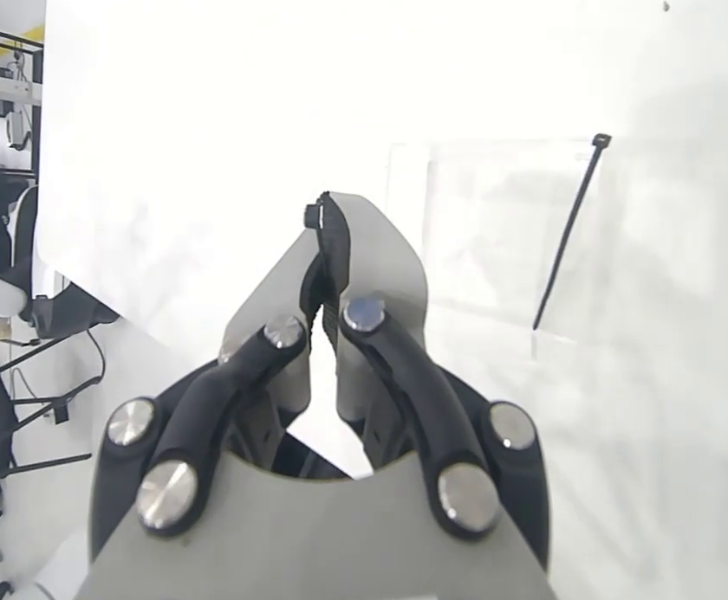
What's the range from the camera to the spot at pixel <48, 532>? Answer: about 3358 millimetres
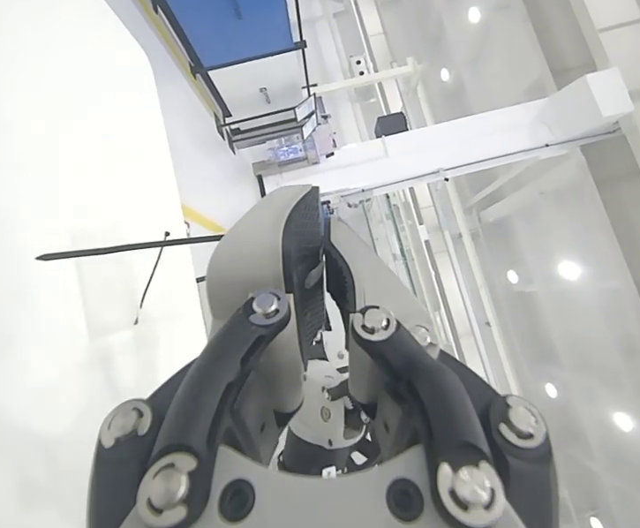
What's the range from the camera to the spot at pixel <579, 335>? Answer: about 3531 millimetres
